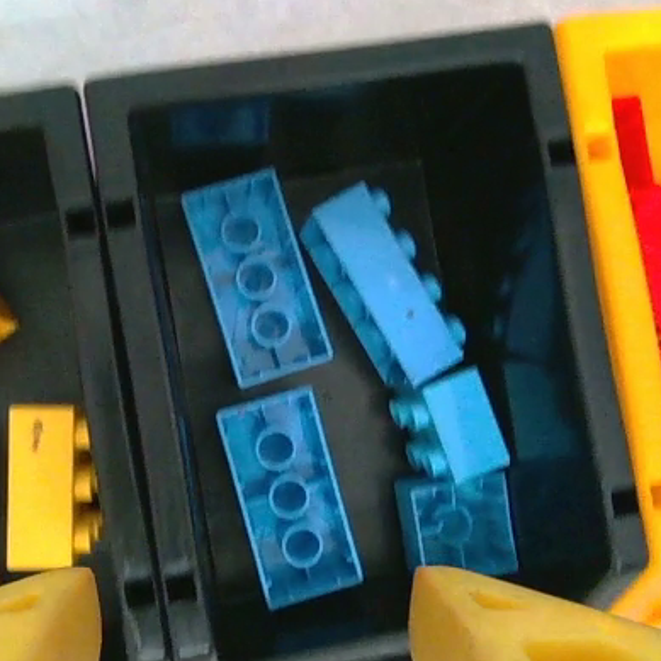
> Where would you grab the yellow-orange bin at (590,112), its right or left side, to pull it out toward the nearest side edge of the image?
right
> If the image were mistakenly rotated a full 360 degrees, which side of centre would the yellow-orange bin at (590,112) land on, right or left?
right
